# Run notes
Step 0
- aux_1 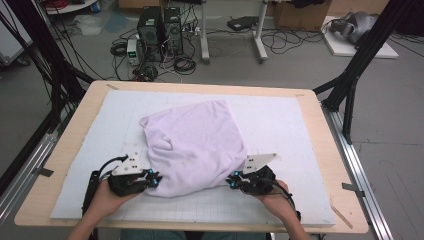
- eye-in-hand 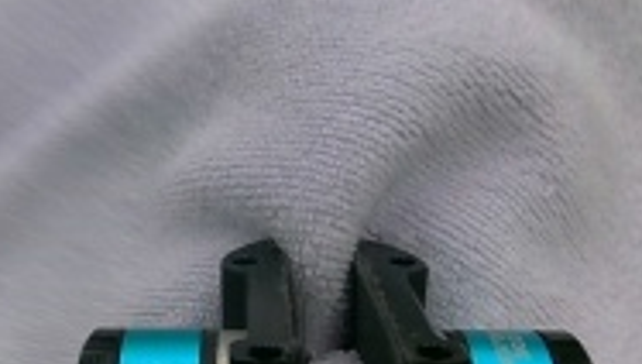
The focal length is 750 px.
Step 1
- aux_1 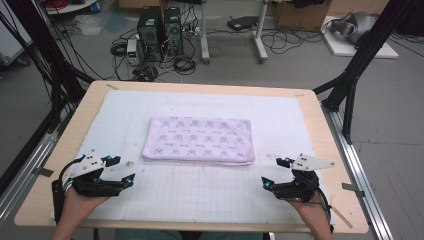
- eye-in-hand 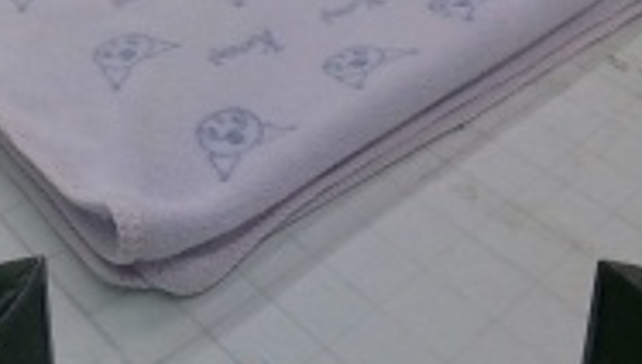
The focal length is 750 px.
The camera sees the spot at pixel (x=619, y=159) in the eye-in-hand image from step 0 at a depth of 0.131 metres.
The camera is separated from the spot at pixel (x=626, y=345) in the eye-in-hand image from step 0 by 0.119 metres.
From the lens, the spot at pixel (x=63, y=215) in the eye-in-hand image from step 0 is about 0.151 metres away.
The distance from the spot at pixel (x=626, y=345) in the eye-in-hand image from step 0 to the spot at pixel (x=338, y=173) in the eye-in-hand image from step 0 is 0.054 metres.
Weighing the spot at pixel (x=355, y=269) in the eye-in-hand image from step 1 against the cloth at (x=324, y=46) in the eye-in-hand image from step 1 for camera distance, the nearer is the spot at pixel (x=355, y=269) in the eye-in-hand image from step 1.
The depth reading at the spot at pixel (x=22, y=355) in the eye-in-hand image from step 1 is 0.084 metres.
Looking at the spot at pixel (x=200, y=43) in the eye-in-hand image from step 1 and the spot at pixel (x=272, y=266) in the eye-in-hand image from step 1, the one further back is the spot at pixel (x=200, y=43) in the eye-in-hand image from step 1.
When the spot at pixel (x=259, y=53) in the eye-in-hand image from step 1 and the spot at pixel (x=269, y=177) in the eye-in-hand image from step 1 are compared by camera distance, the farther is the spot at pixel (x=259, y=53) in the eye-in-hand image from step 1.
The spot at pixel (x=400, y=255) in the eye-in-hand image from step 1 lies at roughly 0.210 metres from the camera.
